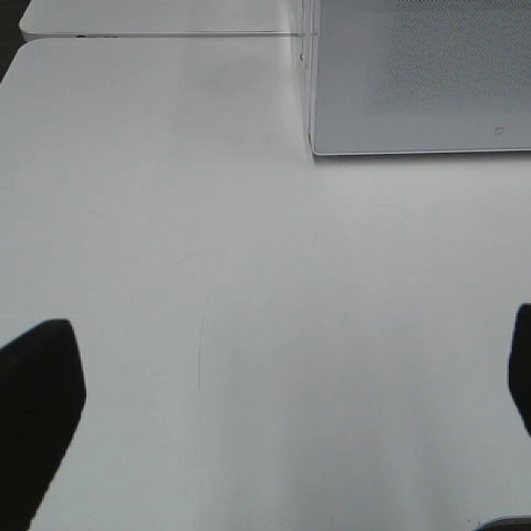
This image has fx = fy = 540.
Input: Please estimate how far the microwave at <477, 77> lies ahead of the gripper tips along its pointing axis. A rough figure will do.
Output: 39 cm
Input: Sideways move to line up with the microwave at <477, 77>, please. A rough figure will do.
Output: 16 cm to the right
